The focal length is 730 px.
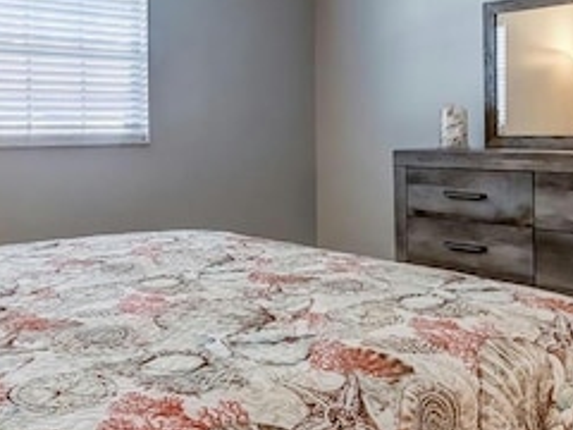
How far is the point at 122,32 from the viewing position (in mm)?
3756

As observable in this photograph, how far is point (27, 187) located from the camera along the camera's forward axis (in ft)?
11.3

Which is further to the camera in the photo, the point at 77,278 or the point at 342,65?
the point at 342,65

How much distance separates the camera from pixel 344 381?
110 cm

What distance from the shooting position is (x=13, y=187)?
11.1 ft

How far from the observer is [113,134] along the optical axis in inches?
148

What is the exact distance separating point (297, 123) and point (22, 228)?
6.30 feet

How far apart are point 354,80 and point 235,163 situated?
0.93m

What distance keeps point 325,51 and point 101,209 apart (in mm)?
1853

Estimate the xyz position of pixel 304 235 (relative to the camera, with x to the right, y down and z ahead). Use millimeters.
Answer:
(94, 109, 4775)

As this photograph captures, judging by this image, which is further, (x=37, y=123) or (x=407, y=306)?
(x=37, y=123)

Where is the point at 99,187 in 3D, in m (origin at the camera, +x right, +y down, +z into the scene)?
(-0.98, -0.15, 3.70)

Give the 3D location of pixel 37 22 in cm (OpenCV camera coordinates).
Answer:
(-125, -96, 342)

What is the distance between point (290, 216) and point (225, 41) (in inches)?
46.7

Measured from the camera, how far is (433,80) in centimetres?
413

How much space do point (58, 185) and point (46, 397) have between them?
273 cm

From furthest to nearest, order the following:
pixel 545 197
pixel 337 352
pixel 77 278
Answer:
pixel 545 197, pixel 77 278, pixel 337 352

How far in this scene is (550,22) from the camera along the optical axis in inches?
142

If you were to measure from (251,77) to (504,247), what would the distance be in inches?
70.2

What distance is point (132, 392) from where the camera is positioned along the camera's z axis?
3.29 feet

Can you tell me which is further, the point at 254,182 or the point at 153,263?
the point at 254,182

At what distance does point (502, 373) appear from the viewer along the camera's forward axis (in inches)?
50.4

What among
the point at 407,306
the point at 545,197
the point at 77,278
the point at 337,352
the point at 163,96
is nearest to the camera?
the point at 337,352
